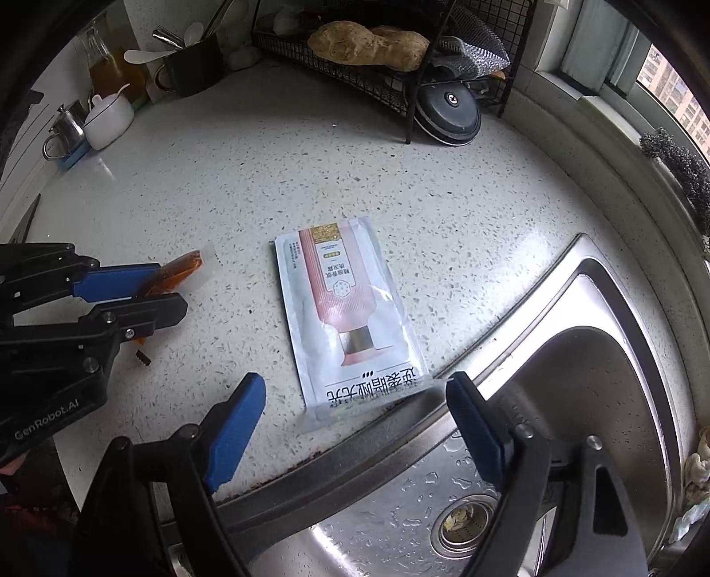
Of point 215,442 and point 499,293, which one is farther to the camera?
point 499,293

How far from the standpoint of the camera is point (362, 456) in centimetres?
11.5

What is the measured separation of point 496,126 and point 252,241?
29.0cm

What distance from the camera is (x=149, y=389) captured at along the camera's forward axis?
131mm

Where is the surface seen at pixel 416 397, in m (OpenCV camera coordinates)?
(0.031, 0.048, 0.130)

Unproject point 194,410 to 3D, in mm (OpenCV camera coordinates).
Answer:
(-96, 64, 130)

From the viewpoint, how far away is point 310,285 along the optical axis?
15.5 cm

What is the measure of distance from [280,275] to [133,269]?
9.5 centimetres

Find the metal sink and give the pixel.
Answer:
[555, 400]

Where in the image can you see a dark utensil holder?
(195, 67)

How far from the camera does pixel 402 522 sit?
11.1 centimetres

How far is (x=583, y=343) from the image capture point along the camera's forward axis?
5.50 inches

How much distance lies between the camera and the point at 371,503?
0.378 ft

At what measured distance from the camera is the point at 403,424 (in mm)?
120

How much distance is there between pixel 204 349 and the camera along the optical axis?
0.466 ft

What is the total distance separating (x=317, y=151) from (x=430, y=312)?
6.33 inches

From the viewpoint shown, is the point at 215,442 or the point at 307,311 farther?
the point at 307,311

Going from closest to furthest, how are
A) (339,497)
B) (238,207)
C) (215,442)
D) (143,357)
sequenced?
(215,442) → (339,497) → (143,357) → (238,207)

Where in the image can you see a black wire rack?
(400, 76)

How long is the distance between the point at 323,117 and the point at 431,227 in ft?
0.537
